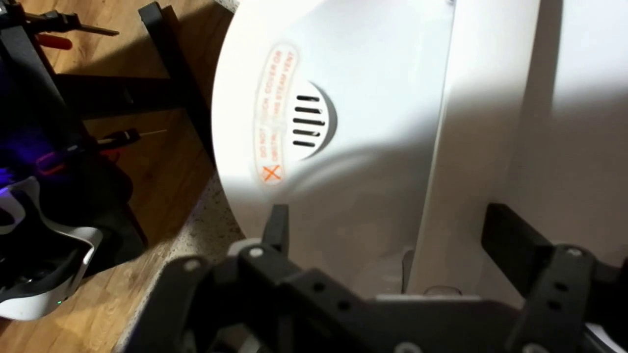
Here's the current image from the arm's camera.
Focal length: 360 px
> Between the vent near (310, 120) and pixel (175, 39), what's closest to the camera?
vent near (310, 120)
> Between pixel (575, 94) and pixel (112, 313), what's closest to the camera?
pixel (575, 94)
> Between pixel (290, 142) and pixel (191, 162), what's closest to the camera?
pixel (290, 142)
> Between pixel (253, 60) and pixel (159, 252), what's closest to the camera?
pixel (253, 60)
